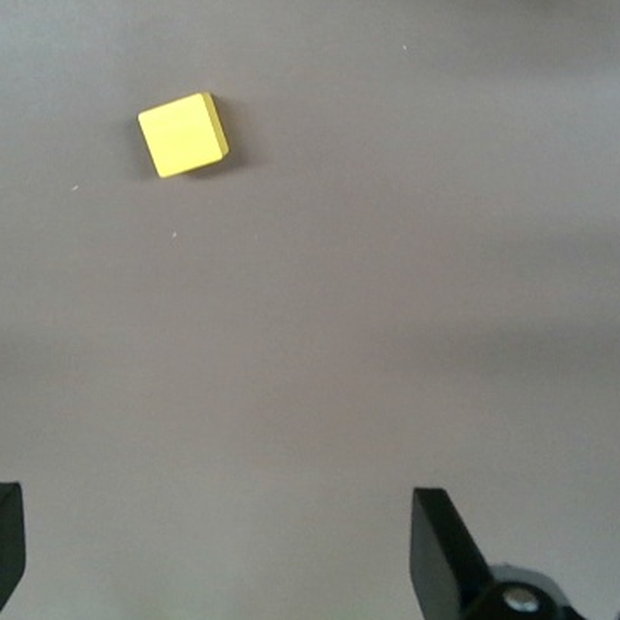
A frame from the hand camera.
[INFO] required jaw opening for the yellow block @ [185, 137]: 56 millimetres
